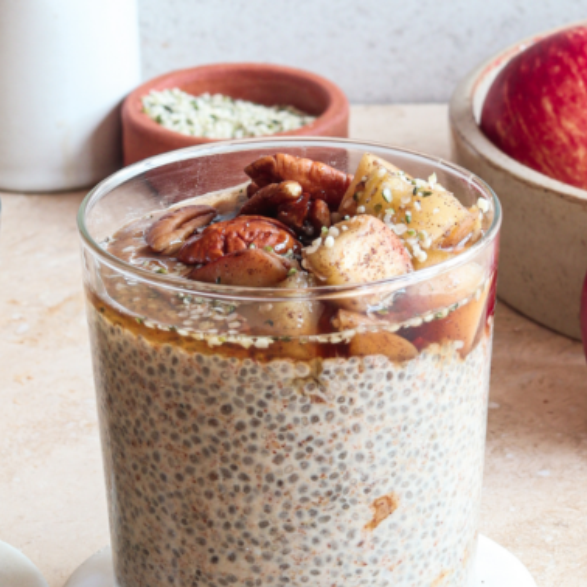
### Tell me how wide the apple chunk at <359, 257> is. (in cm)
1.9cm.

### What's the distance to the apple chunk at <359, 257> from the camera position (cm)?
35.5cm.

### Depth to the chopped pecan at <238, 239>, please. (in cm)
37.0cm.

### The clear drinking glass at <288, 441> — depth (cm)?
36.3cm.

